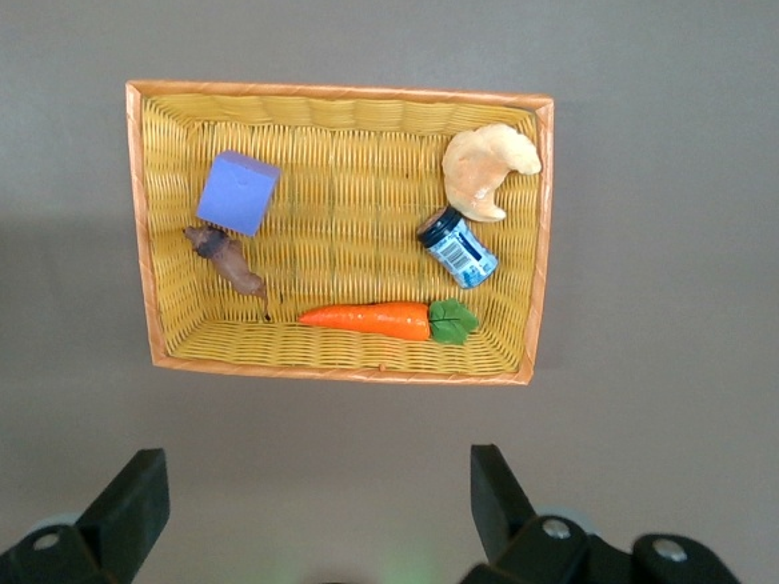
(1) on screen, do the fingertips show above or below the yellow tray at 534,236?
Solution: In the photo, the fingertips are below the yellow tray at 534,236.
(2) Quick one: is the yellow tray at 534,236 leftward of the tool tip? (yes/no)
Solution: no
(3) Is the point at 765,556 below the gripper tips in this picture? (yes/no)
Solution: Yes.
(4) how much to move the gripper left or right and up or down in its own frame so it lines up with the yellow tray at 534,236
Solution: The gripper should go 7in to the right and 2in up.
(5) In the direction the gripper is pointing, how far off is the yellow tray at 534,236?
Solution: 14in in the pointing direction.
